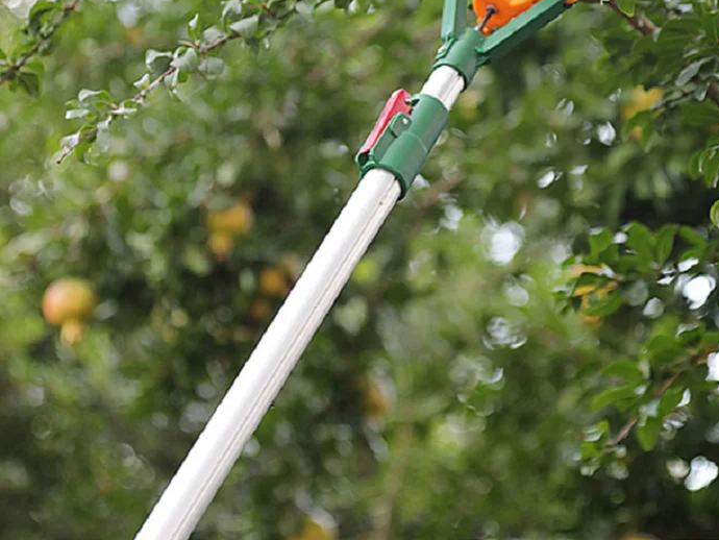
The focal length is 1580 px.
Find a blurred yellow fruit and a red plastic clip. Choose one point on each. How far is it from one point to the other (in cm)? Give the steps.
Blurred yellow fruit: pixel (69, 307), depth ≈ 209.7 cm
Red plastic clip: pixel (386, 117), depth ≈ 122.3 cm
Gap across the image ≈ 50.4 cm
Depth gap = 209.7 − 122.3 = 87.4 cm
Straight-line distance = √(gap across the image² + depth gap²) = √(50.4² + 87.4²) = 100.9 cm
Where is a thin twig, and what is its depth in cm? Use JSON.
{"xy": [232, 37], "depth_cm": 143.5}
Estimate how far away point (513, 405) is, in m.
2.17
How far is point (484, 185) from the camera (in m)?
2.20
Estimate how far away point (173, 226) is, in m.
2.10
